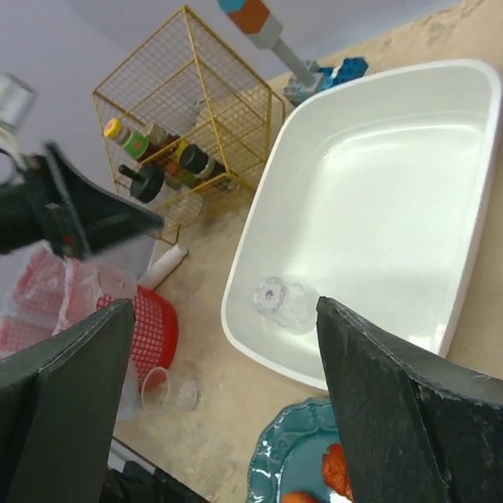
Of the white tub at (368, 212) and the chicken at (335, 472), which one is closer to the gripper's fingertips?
chicken

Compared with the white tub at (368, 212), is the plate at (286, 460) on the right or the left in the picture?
left

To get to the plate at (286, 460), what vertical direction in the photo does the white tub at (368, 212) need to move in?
down

